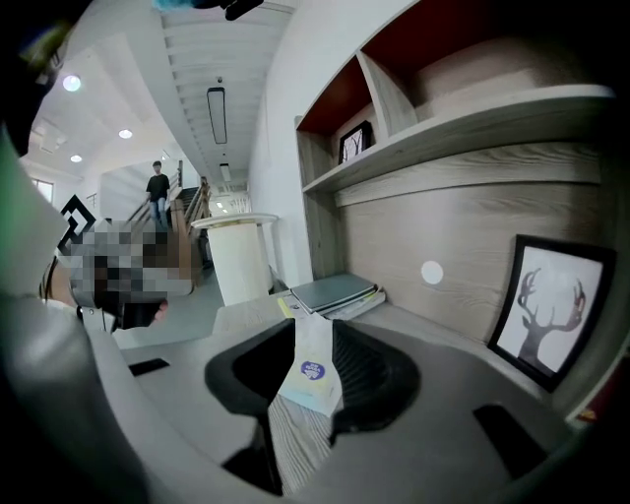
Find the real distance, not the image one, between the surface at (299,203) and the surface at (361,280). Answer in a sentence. The distance of the surface at (299,203) from the surface at (361,280) is about 22.1 inches.
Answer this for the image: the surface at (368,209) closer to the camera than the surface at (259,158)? Yes
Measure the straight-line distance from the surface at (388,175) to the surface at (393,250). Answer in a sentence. The segment joining the surface at (388,175) and the surface at (393,250) has a length of 6.9 inches.
